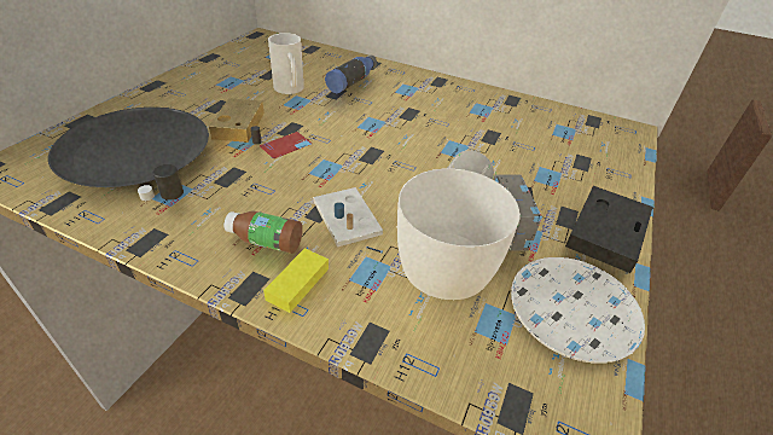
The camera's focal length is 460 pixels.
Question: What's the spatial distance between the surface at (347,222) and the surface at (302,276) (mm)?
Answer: 118 mm

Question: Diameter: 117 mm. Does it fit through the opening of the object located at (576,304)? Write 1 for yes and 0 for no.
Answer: 1

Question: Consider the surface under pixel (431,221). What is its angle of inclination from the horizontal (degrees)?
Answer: 78 deg

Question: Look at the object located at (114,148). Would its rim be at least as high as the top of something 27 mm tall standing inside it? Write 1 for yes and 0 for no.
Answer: 0

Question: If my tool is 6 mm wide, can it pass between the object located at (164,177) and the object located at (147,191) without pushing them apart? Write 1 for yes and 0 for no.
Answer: 1

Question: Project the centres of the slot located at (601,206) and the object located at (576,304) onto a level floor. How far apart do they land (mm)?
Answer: 215 mm

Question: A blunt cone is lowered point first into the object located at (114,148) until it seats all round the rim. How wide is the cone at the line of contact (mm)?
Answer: 255 mm

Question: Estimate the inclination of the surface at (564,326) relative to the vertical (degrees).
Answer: 90 deg

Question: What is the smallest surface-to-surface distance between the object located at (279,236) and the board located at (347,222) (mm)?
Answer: 42 mm

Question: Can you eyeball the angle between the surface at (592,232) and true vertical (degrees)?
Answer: 90 deg

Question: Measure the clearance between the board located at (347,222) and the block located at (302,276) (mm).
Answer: 43 mm

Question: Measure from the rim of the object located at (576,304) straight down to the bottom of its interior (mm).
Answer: 11 mm

